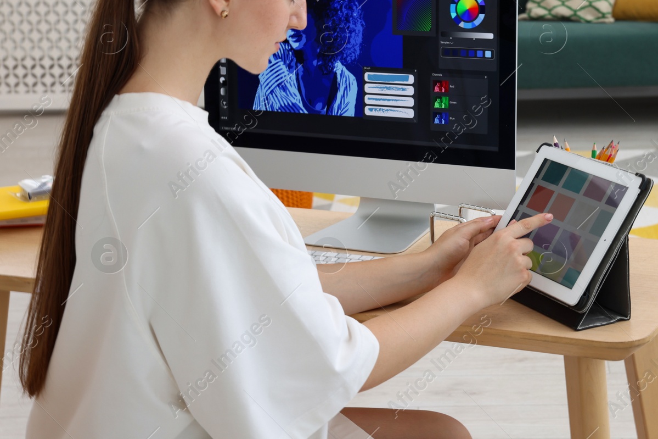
In the real world, how long is the monitor stand at [377, 227] (meters)? Answer in JSON.
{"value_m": 0.22}
0.45 meters of clearance, enough for the tablet at [575, 217]? Answer in JSON.
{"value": true}
Between the black tablet case at [601, 284] and the monitor stand at [377, 227], what's closest to the camera? Answer in JSON.
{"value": "black tablet case"}
